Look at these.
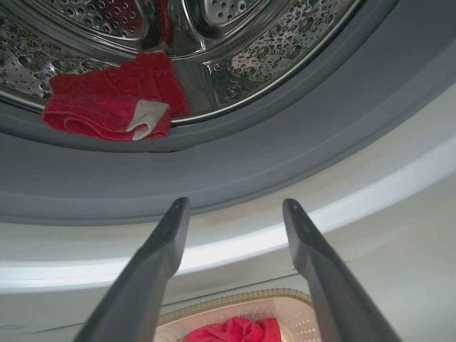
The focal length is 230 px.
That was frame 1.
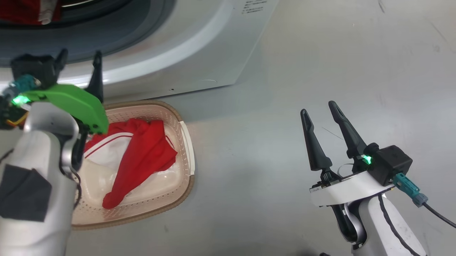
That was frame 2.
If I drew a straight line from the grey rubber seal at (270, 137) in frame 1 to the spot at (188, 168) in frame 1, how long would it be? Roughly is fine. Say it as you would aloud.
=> Five centimetres
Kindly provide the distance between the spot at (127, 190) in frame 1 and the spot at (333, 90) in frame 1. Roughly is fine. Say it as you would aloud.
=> Twelve centimetres
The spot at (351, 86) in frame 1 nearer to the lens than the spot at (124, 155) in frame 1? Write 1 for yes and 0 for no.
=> 1
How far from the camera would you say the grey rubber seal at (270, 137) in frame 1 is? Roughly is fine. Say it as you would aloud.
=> Fourteen centimetres
